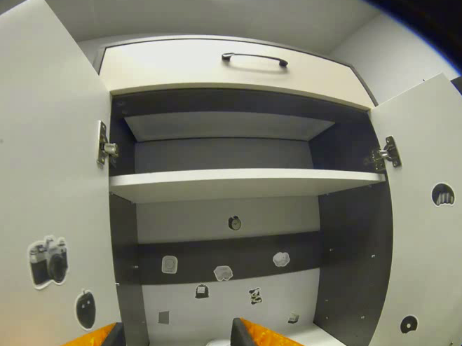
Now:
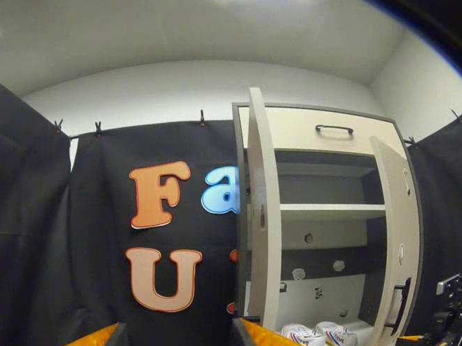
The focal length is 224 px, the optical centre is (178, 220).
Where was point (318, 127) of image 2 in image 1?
[226, 55]
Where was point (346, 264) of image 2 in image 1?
[292, 256]
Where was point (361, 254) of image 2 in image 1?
[313, 242]
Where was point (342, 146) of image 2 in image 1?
[269, 80]
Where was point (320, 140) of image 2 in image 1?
[230, 71]
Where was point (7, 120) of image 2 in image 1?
out of view
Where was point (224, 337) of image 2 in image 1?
out of view
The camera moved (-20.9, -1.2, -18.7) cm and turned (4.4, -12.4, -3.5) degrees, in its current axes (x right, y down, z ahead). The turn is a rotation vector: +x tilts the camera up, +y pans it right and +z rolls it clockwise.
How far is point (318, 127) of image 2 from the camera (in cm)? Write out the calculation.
Match in image 1: (226, 55)
Lens distortion: too large to triangulate
Depth by eye ≈ 45.7 cm
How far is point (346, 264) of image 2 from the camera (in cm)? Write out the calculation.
Match in image 1: (292, 256)
Lens distortion: too large to triangulate
Depth by eye ≈ 63.8 cm
